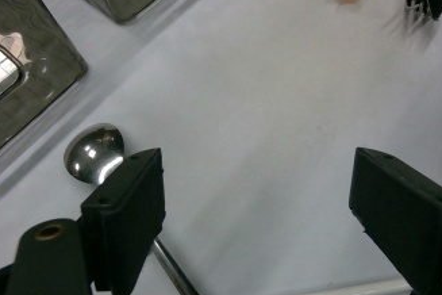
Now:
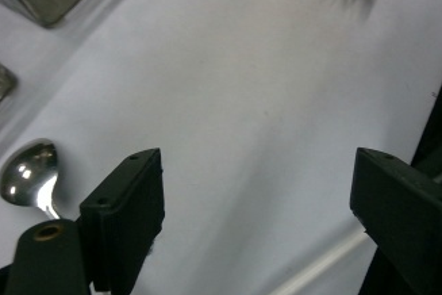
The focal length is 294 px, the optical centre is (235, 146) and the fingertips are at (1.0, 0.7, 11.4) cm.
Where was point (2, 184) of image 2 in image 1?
[68, 160]
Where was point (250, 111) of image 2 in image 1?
[304, 124]
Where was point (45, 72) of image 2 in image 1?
[113, 64]
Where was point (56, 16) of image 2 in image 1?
[129, 15]
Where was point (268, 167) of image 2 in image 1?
[315, 179]
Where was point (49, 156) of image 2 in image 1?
[111, 140]
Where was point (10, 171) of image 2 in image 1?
[76, 149]
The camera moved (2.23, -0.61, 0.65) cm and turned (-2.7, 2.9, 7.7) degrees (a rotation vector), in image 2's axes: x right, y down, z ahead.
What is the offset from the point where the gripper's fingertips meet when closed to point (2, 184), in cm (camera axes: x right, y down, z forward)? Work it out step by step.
In image 1: (68, 160)
Lens distortion: small
With the camera's turn undone = (68, 160) rotated by (2.7, -2.9, -7.7) degrees = (51, 170)
Shift in x = 51 - 2 = 49 px
Pixels from centre = 51 - 235 = -184 px
Depth = (focal length * move right - pixels from centre * move ahead) / shift = (294 * 2.23 - (-184) * 0.65) / 49 = (655.62 - (-119.6)) / 49 = 775.22 / 49 = 15.8 cm
Right of the camera ≈ -12.7 cm
Down from the camera ≈ 2.1 cm
Offset = (right, down, depth) - fingertips = (-12.7, 2.1, 15.8) - (1.0, 0.7, 11.4) = (-13.7, 1.4, 4.4) cm
Between the fingers? no
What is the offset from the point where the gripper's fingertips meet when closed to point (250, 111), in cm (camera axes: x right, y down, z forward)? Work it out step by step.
In image 1: (304, 124)
Lens distortion: small
With the camera's turn undone = (304, 124) rotated by (2.7, -2.9, -7.7) degrees = (284, 102)
Shift in x = 284 - 250 = 34 px
Pixels from centre = 284 - 235 = 49 px
Depth = (focal length * move right - pixels from centre * move ahead) / shift = (294 * 2.23 - 49 * 0.65) / 34 = (655.62 - 31.85) / 34 = 623.77 / 34 = 18.3 cm
Right of the camera = (x - centre x) * depth / focal length = (250 - 235) * 18.3 / 294 = 0.9 cm
Down from the camera = (y - centre y) * depth / focal length = (111 - 146) * 18.3 / 294 = -2.2 cm
Offset = (right, down, depth) - fingertips = (0.9, -2.2, 18.3) - (1.0, 0.7, 11.4) = (-0.1, -2.9, 6.9) cm
Between the fingers? no
